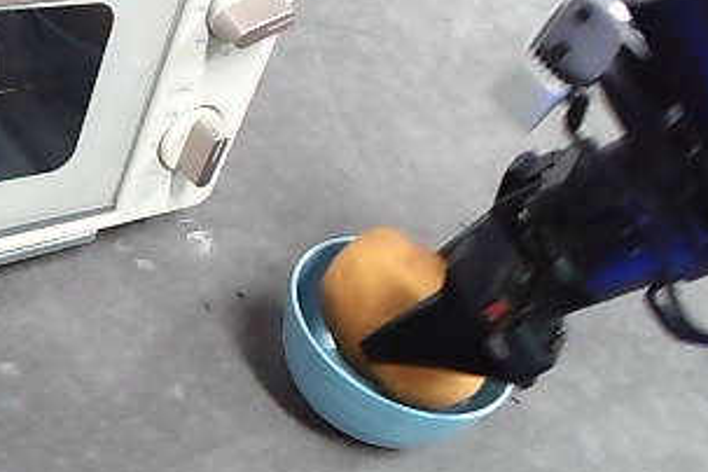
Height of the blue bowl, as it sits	5 cm
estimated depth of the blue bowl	49 cm
